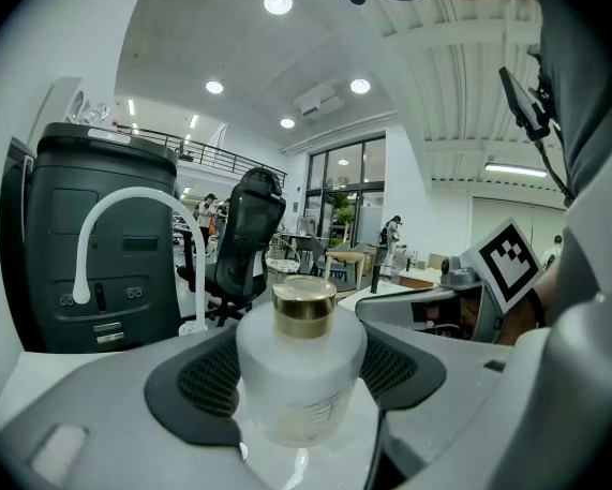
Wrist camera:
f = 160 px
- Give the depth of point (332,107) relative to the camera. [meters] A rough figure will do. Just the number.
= 4.4
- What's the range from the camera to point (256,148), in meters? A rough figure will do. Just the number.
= 5.6
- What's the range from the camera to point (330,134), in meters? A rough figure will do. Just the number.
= 5.2
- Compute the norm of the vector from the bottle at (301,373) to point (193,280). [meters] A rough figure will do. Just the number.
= 1.0
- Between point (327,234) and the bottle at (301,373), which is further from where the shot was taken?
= point (327,234)
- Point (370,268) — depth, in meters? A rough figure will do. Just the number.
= 4.2
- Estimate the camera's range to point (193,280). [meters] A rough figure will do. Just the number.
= 0.8
